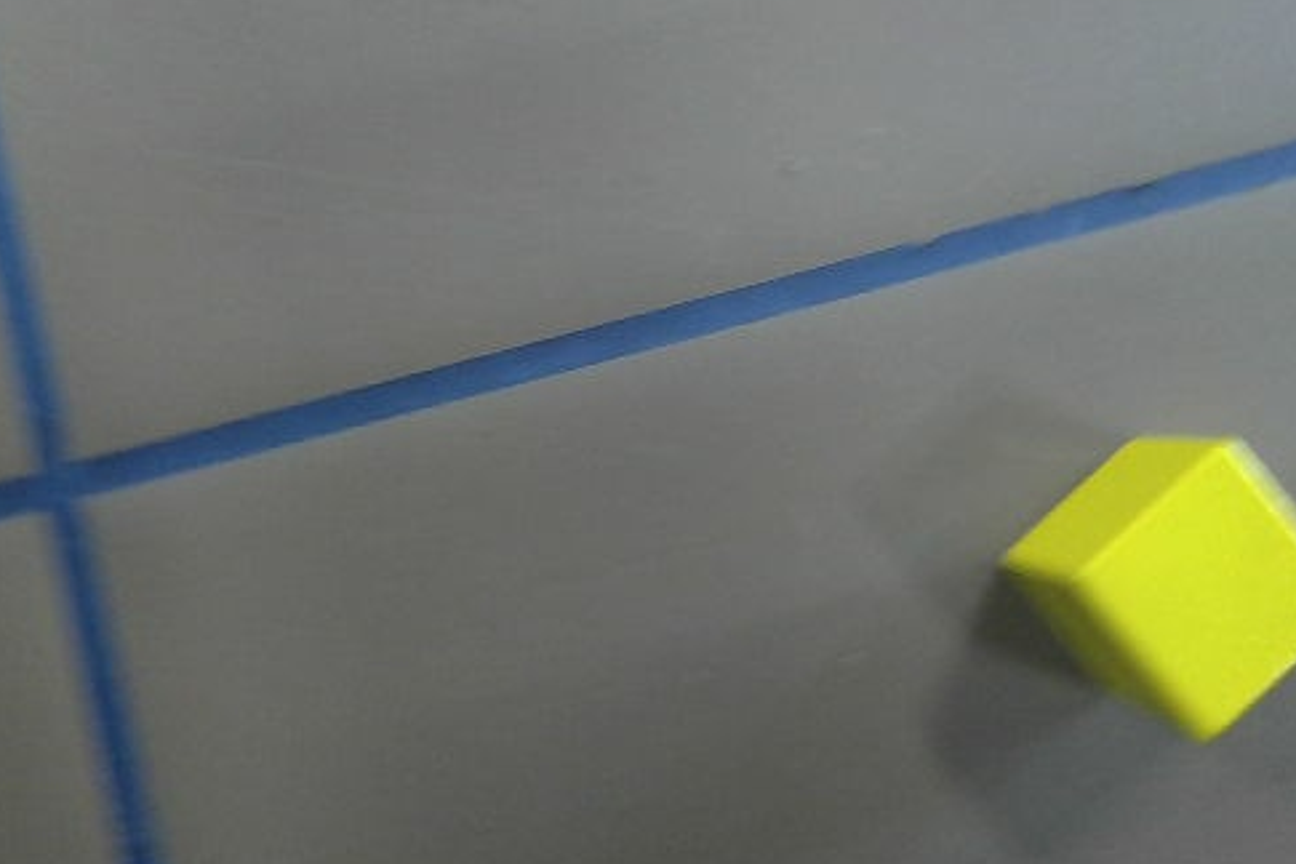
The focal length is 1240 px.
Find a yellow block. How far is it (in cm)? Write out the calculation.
Position in the image: (1177, 569)
Endpoints: (1091, 474), (1278, 679)
Size in pixels = √((1278 - 1091)² + (679 - 474)²) = 277 px
Physical size ≈ 6.1 cm
Depth = focal length · physical size / size in pixels = 1240 · 6.1 / 277 = 27.3 cm
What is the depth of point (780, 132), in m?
0.30
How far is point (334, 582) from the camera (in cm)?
29.2
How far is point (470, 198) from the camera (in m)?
0.30
